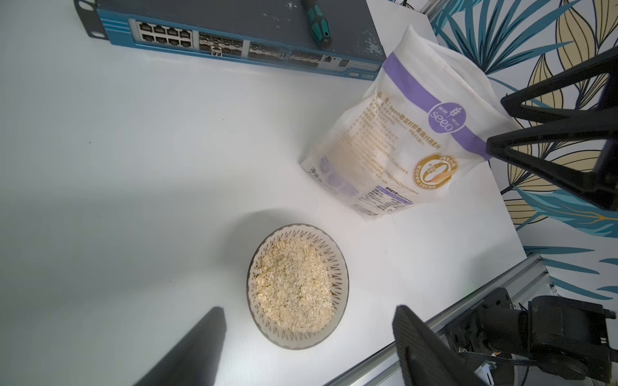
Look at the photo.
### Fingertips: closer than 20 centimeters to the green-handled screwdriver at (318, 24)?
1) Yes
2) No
2) No

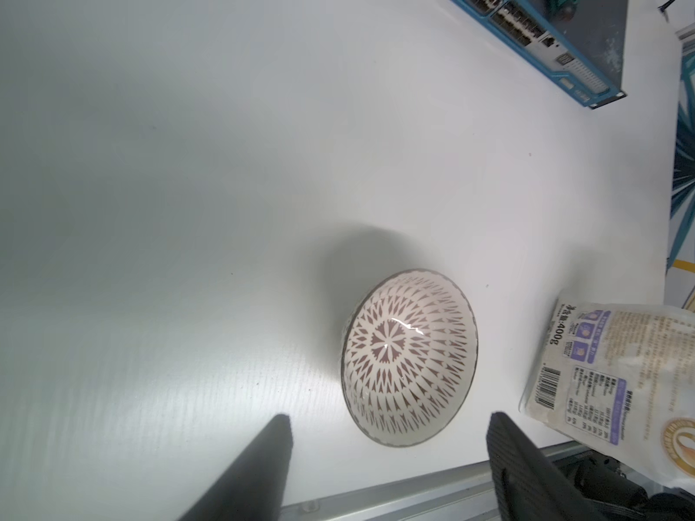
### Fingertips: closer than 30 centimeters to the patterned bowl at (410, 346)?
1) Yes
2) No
1) Yes

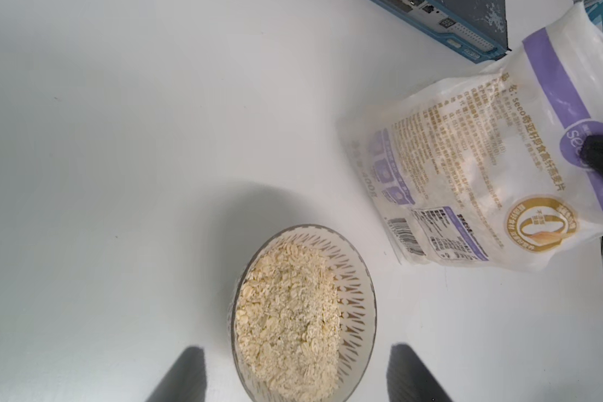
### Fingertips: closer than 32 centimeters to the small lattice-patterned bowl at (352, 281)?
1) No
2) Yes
2) Yes

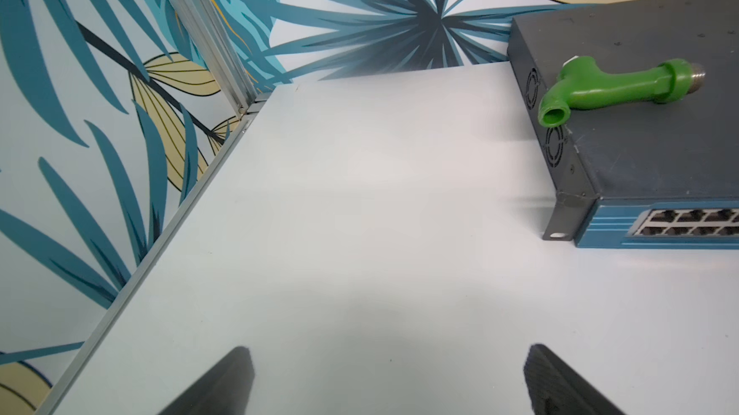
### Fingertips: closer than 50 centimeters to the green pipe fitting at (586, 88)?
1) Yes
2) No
1) Yes

